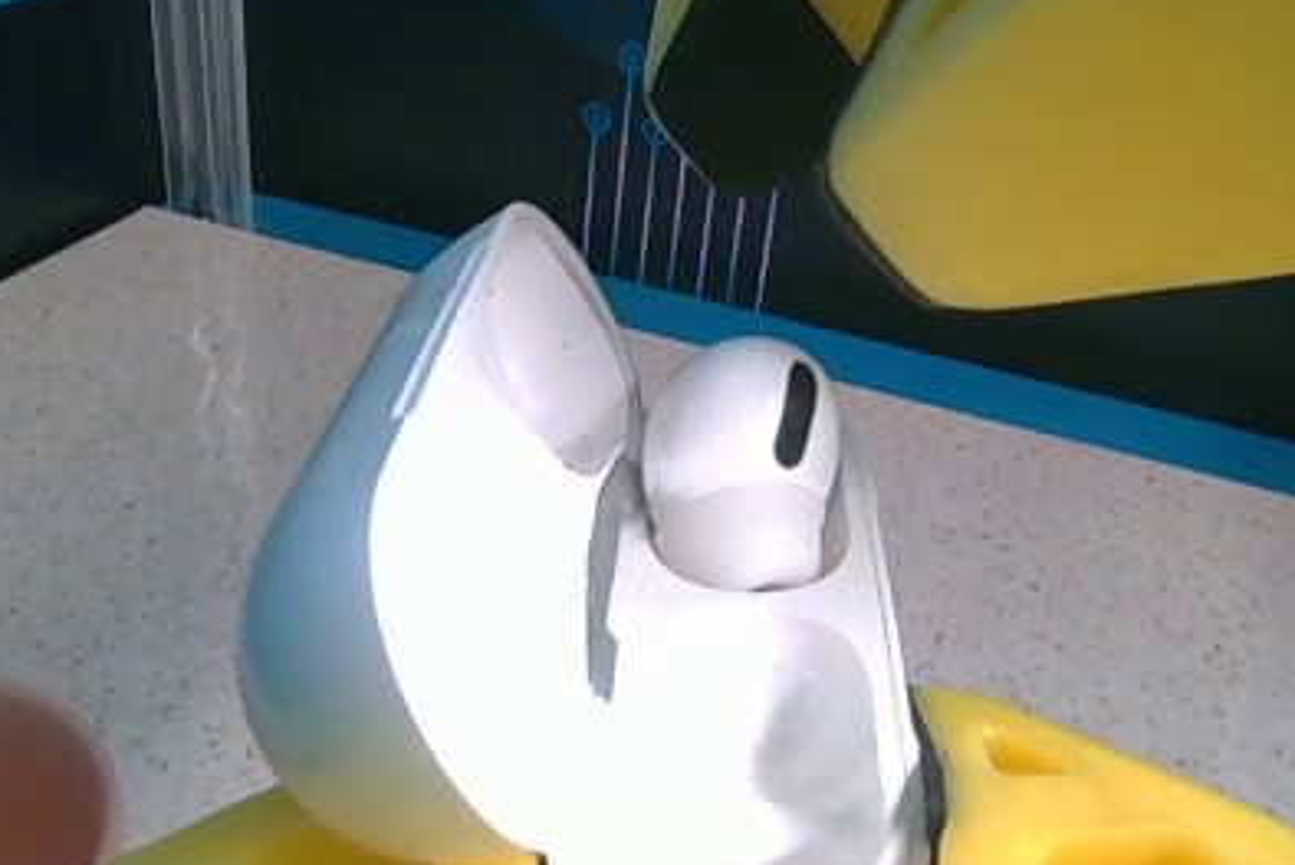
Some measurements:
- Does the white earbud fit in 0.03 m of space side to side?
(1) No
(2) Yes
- 2
